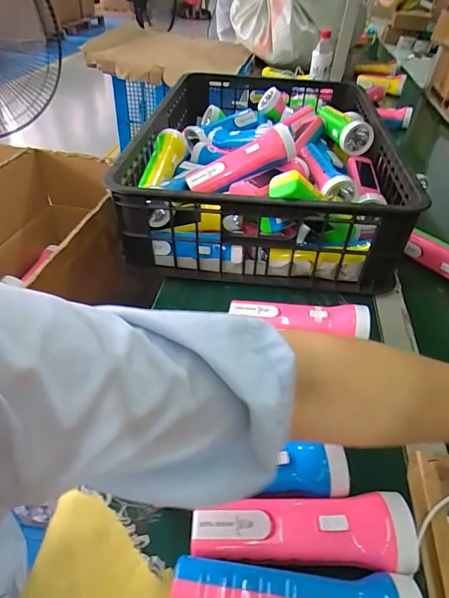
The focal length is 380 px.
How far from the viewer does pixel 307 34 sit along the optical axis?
1207mm

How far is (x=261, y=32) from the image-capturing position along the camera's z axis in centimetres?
126.5

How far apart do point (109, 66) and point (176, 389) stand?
1373mm

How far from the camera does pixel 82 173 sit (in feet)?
2.195

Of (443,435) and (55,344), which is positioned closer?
(55,344)

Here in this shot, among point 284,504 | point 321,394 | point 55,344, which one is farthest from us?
point 284,504

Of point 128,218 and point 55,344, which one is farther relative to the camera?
point 128,218

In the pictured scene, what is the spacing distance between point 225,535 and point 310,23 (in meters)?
1.476

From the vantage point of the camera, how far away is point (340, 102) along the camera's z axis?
0.826 m

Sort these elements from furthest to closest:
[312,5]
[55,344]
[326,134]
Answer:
[312,5]
[326,134]
[55,344]

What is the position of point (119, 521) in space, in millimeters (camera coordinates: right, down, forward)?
(-86, 184, 309)

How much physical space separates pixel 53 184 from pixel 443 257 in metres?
0.678

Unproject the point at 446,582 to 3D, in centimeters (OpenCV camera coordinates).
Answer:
(15.9, 20.3, 26.9)

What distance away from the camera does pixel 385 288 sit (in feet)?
1.723

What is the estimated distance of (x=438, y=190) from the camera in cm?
120.3

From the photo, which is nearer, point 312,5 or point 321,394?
point 321,394

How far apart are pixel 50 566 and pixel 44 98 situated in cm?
95.2

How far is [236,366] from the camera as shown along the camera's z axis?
0.195 meters

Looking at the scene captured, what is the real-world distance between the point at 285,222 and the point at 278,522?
1.113 feet

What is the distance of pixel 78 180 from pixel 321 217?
18.32 inches

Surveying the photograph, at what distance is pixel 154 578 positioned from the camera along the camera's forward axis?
0.921ft

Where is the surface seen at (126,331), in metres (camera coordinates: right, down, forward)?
(-0.048, 0.016, 0.184)

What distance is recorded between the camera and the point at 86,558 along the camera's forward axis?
0.954 ft
